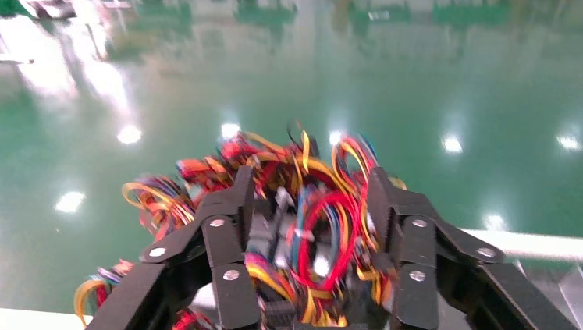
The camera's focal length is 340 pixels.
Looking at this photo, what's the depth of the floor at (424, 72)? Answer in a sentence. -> The depth is 3.02 meters.
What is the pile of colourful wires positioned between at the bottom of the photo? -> The pile of wires is between the two dark gripper fingers.
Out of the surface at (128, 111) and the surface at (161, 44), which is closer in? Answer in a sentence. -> The surface at (128, 111) sits closer.
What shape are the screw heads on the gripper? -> Round
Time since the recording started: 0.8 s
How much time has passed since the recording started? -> 0.8 seconds have passed since the recording started.
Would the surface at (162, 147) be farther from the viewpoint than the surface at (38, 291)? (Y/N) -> Y.
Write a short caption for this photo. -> Robot gripper over tangled colourful wires
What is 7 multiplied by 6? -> Seven multiplied by six is 42.
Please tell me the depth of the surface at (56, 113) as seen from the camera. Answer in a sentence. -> It's about 2.59 meters away.
